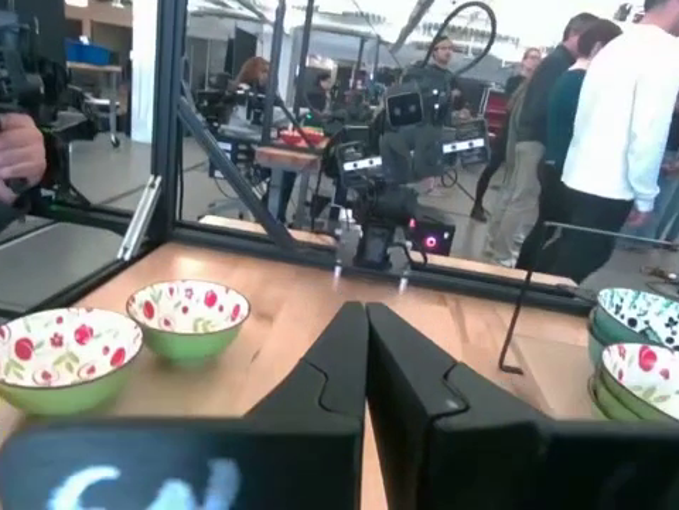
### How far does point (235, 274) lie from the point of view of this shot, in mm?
around 691 mm

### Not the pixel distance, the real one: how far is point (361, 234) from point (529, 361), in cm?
around 33.5 cm

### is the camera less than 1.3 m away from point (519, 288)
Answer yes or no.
yes

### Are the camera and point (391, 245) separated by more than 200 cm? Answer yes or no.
no

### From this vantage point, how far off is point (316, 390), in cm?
around 6.6 cm

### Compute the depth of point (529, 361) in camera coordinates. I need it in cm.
around 49.7 cm

